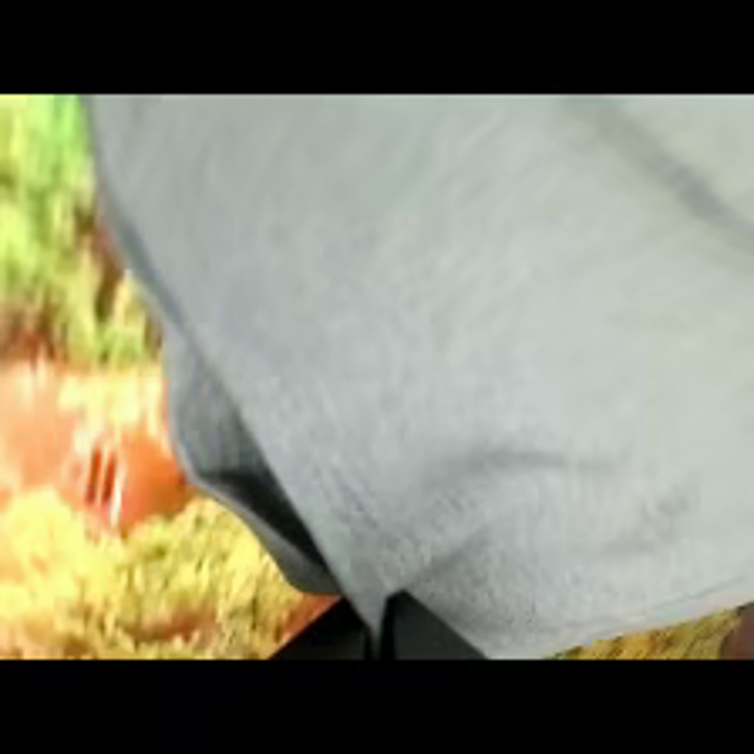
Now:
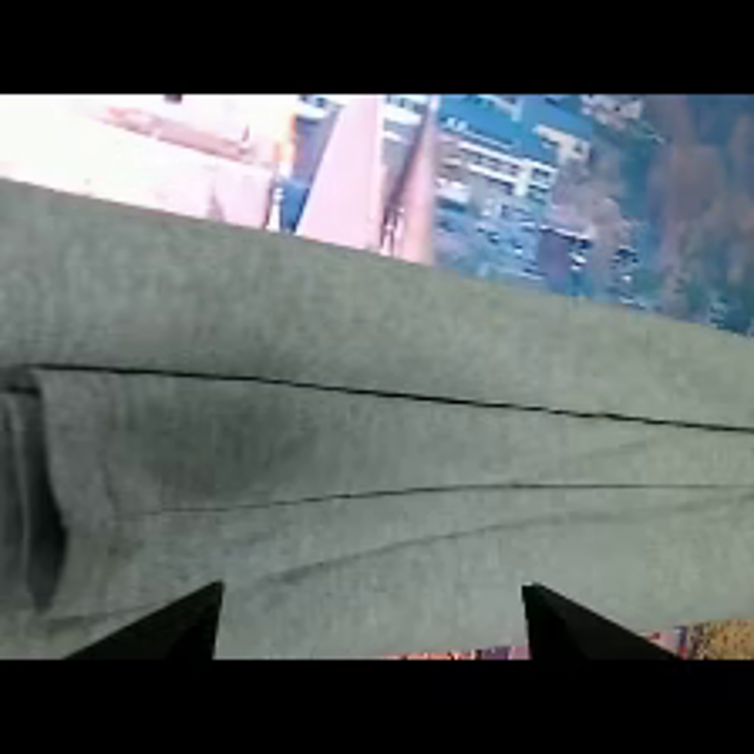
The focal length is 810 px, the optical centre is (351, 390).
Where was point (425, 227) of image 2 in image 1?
out of view
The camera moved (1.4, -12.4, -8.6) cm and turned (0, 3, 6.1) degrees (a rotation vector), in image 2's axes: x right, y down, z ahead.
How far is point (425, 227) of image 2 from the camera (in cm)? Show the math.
Match in image 1: out of view, so can't triangulate
Depth by eye ≈ 31.1 cm
